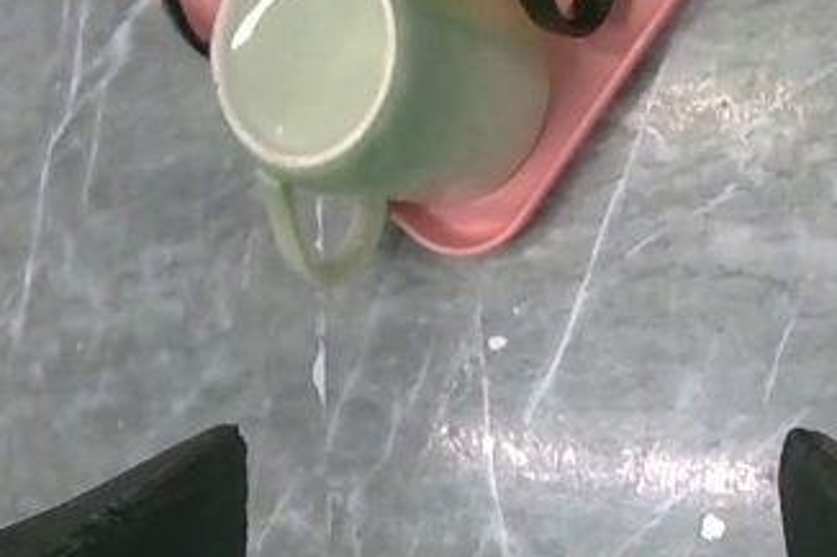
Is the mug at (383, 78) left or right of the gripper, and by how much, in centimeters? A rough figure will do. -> left: 4 cm
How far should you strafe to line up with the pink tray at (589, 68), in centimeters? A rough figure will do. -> right: 2 cm
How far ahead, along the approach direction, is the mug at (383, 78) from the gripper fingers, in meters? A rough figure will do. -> roughly 0.16 m
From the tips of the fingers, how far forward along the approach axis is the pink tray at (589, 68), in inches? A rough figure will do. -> roughly 9 in
